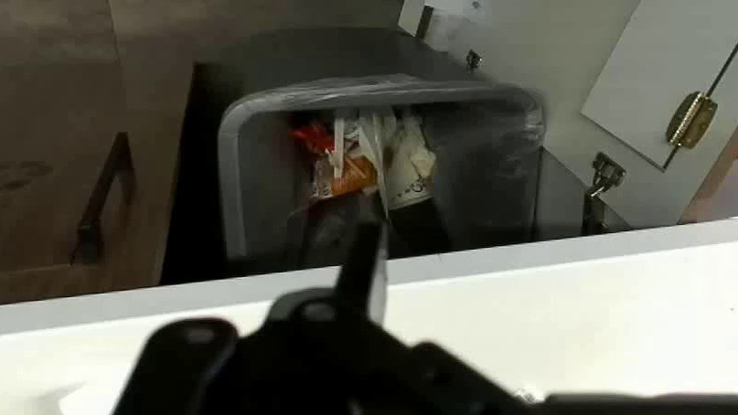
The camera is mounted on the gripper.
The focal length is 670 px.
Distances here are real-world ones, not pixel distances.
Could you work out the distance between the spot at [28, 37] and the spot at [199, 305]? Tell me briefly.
Roughly 35.8 inches.

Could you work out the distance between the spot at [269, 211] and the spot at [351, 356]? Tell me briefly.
Roughly 31.5 inches.

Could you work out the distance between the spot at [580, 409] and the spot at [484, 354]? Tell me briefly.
Roughly 18.9 inches.

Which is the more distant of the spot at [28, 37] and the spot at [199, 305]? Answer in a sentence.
It's the spot at [28, 37].

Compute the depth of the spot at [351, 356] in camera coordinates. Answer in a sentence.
The camera is 4.1 inches from the spot at [351, 356].

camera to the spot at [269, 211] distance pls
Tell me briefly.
Roughly 35.3 inches.

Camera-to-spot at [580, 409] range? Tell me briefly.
Depth: 3.7 inches.

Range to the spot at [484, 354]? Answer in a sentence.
The camera is 22.0 inches from the spot at [484, 354].

